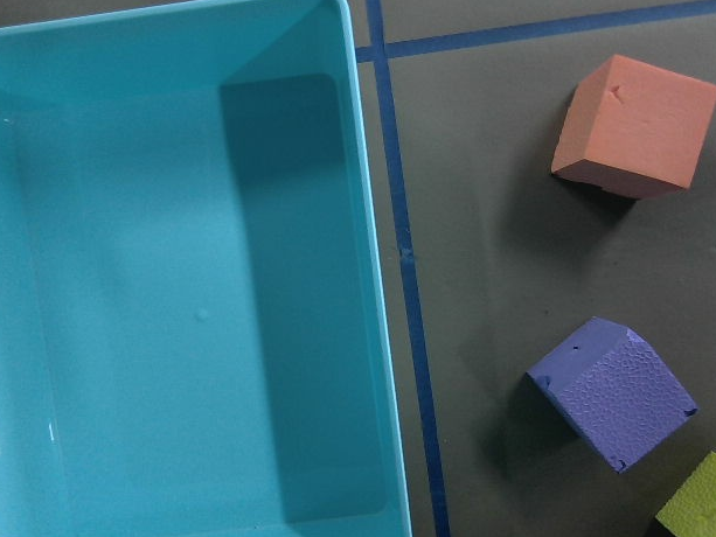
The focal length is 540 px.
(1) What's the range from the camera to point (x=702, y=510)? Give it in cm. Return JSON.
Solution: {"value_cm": 35.0}
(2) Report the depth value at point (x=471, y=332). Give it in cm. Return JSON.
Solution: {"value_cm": 36.9}
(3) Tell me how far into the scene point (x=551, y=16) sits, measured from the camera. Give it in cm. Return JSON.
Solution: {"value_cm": 35.8}
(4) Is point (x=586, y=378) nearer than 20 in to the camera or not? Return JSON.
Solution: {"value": true}
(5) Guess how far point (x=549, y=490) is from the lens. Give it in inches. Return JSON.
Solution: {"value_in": 14.7}
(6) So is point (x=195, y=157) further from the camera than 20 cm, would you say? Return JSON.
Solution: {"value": true}
